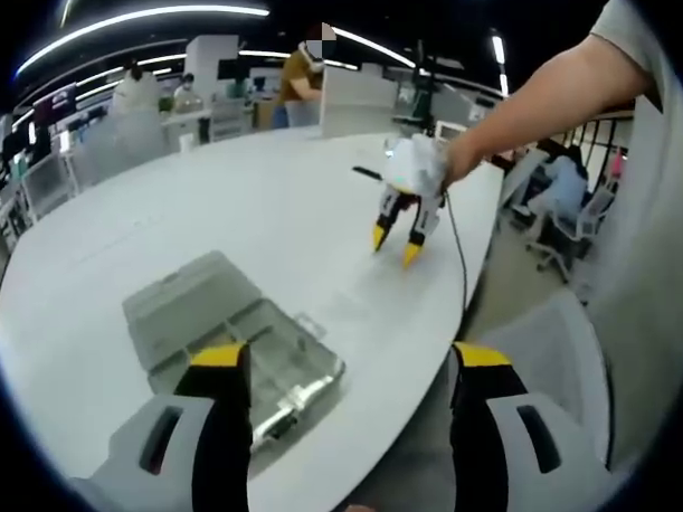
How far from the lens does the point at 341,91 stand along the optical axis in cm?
98.0

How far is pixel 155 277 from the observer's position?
29.0 centimetres

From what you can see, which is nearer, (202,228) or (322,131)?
(202,228)

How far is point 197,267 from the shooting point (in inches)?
10.99

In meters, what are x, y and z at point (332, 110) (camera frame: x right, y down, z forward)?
(-0.046, -0.712, 1.009)

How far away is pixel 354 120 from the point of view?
3.832 feet

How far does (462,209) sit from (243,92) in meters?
4.047

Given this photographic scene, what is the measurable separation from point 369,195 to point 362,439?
0.525 metres

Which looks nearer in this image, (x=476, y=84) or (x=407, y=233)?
(x=407, y=233)

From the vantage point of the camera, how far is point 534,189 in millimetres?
2230

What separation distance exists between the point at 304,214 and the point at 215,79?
12.618 ft

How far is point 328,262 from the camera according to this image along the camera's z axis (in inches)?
14.59

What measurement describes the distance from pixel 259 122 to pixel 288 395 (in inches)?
165.60

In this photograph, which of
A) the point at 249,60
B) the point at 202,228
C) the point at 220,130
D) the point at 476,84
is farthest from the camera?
the point at 476,84

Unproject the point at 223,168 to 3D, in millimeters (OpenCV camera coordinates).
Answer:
(-381, -277, 658)

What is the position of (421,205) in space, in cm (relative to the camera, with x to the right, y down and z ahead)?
(11.6, -7.3, 32.3)

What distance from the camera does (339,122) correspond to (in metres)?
1.085

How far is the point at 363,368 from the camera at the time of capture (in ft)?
0.791

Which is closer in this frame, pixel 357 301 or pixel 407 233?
pixel 357 301

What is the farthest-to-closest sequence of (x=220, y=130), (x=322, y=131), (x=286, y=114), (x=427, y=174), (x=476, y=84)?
(x=476, y=84)
(x=220, y=130)
(x=286, y=114)
(x=322, y=131)
(x=427, y=174)

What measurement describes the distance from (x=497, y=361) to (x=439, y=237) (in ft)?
1.369

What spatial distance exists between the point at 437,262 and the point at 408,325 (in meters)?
0.159

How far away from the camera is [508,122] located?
0.721ft
